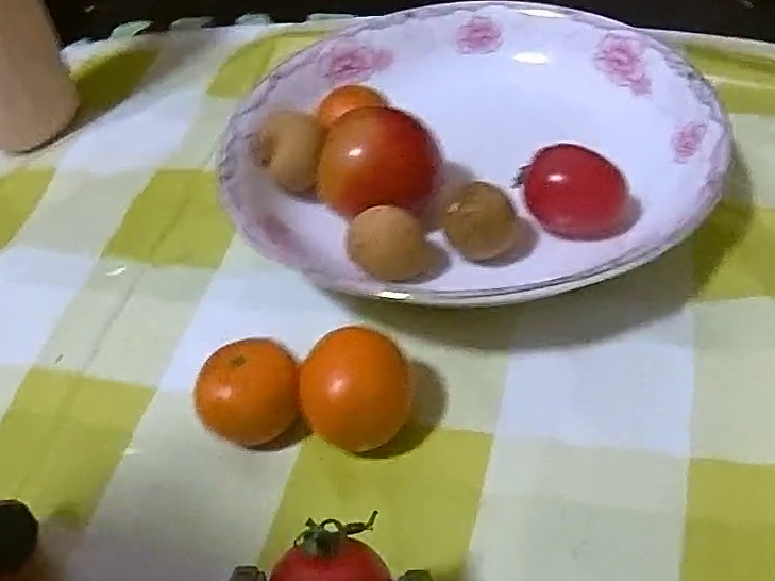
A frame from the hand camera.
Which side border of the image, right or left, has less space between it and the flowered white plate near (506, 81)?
Right

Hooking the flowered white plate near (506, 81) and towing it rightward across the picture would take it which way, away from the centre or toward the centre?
Away from the centre

